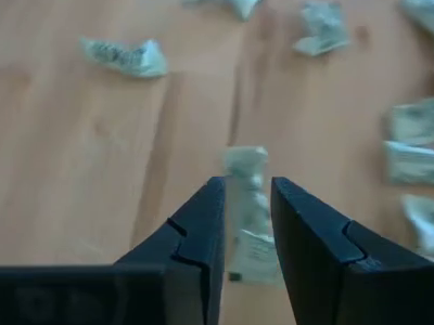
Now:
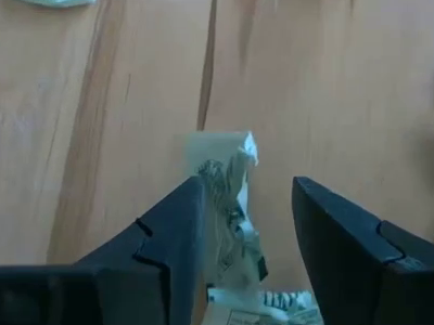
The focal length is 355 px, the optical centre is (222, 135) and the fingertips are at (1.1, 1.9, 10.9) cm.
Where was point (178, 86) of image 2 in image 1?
[216, 121]
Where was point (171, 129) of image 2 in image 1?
[213, 146]
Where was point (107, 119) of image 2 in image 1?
[173, 141]
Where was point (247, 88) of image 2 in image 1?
[260, 122]
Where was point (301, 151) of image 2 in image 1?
[292, 159]
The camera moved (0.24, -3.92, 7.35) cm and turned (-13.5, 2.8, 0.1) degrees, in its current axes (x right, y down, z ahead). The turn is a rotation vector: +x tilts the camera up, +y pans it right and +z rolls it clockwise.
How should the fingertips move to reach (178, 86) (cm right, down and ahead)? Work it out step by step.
Match in image 1: (216, 121)
Lens distortion: small
Without the rotation = (216, 121) rotated by (13.5, -2.8, -0.1) degrees = (198, 35)
Disparity in y = 35 − 86 = -51 px
Pixels from centre = 35 − 135 = -100 px
Depth = (focal length × move down − pixels from centre × move ahead) ÷ disparity = (355 × (-3.92) − (-100) × 7.35) ÷ (-51) = (-1391.6 − (-735)) ÷ (-51) = -656.6 ÷ (-51) = 12.9 cm
Right of the camera = (x − centre x) × depth ÷ focal length = (178 − 222) × 12.9 ÷ 355 = -1.6 cm
Down from the camera = (y − centre y) × depth ÷ focal length = (86 − 135) × 12.9 ÷ 355 = -1.8 cm
From the fingertips = (right, down, depth) − fingertips = (-1.6, -1.8, 12.9) − (1.1, 1.9, 10.9) = (-2.7, -3.7, 2.0) cm
Would closing now pinch that exact spot? no
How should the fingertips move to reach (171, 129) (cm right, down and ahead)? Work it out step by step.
Match in image 1: (213, 146)
Lens distortion: small
Without the rotation = (213, 146) rotated by (13.5, -2.8, -0.1) degrees = (195, 61)
Disparity in y = 61 − 129 = -68 px
Pixels from centre = 61 − 135 = -74 px
Depth = (focal length × move down − pixels from centre × move ahead) ÷ disparity = (355 × (-3.92) − (-74) × 7.35) ÷ (-68) = (-1391.6 − (-543.9)) ÷ (-68) = -847.7 ÷ (-68) = 12.5 cm
Right of the camera = (x − centre x) × depth ÷ focal length = (171 − 222) × 12.5 ÷ 355 = -1.8 cm
Down from the camera = (y − centre y) × depth ÷ focal length = (129 − 135) × 12.5 ÷ 355 = -0.2 cm
From the fingertips = (right, down, depth) − fingertips = (-1.8, -0.2, 12.5) − (1.1, 1.9, 10.9) = (-2.9, -2.1, 1.6) cm
Would closing now pinch that exact spot? no
